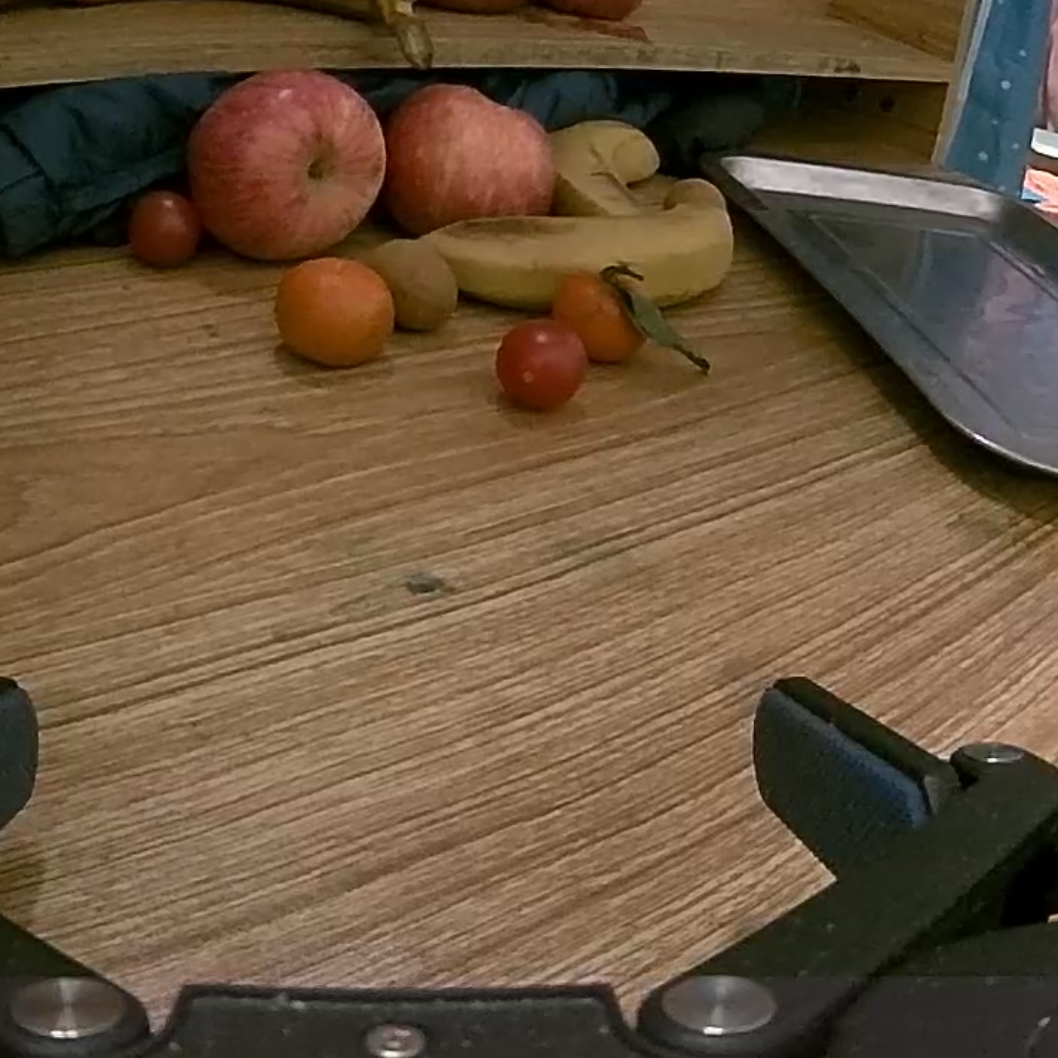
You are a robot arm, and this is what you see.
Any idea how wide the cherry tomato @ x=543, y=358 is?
about 2.5 centimetres
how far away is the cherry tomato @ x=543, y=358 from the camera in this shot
about 29.1 centimetres
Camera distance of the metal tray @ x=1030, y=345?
about 38.9 centimetres
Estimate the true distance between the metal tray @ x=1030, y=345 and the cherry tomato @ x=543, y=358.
about 23.5 centimetres
